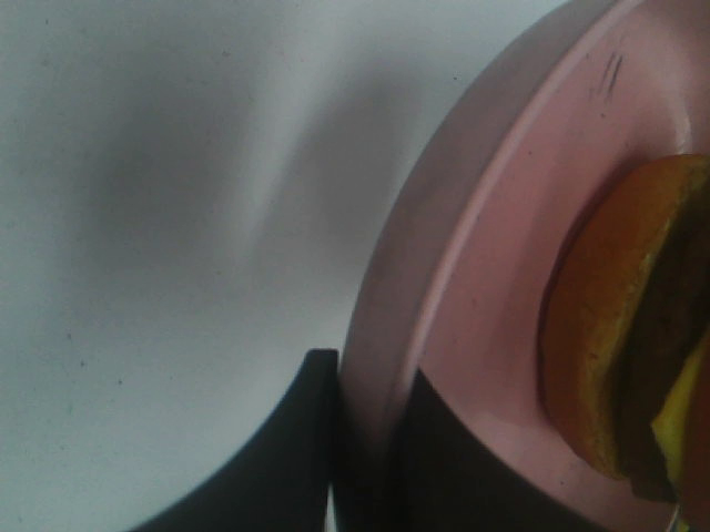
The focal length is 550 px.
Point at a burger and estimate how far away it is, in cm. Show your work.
Pixel: (605, 333)
Edges: (624, 178), (624, 478)
Size in the image = 478 - 178 = 300 px
Physical size ≈ 8.3 cm
Depth = focal length × physical size / size in the image = 550 × 8.3 / 300 = 15.2 cm
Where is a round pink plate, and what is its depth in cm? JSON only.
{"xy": [498, 222], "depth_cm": 14.2}
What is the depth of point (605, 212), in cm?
15.8
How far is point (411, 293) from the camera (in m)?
0.086
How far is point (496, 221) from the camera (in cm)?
14.1
